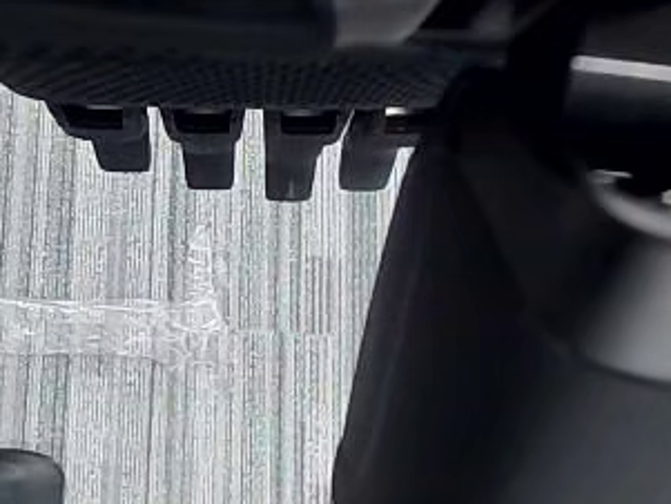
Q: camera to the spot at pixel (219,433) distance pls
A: Roughly 60.9 cm from the viewpoint.
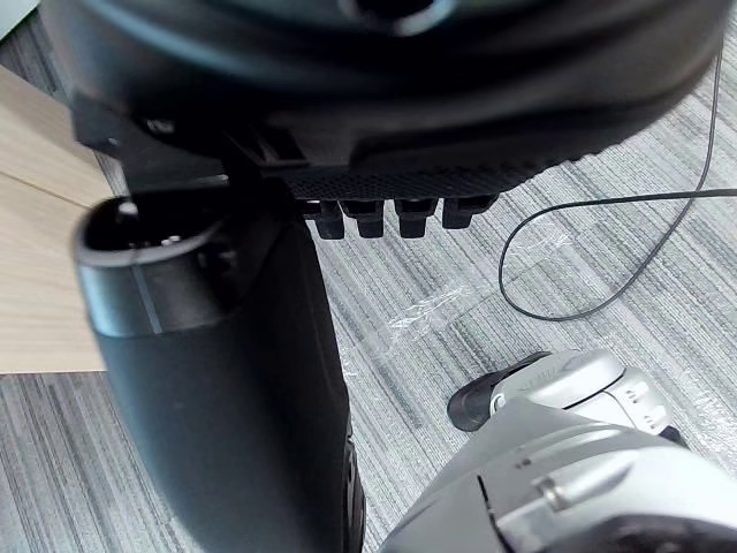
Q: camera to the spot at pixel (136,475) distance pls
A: Roughly 69.3 cm from the viewpoint.
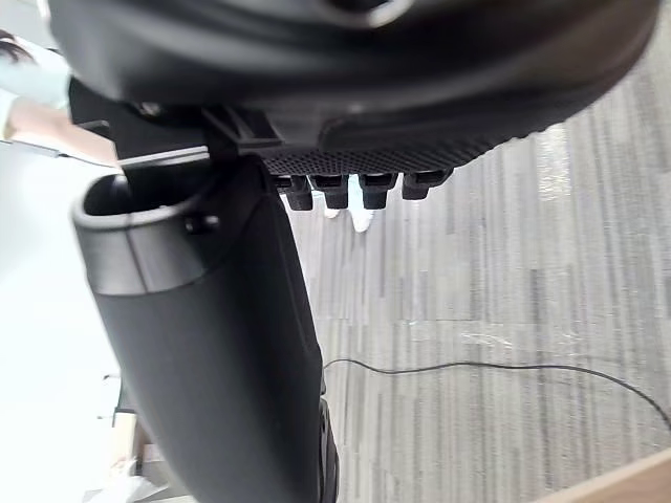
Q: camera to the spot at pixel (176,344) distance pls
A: Roughly 5.2 cm from the viewpoint.
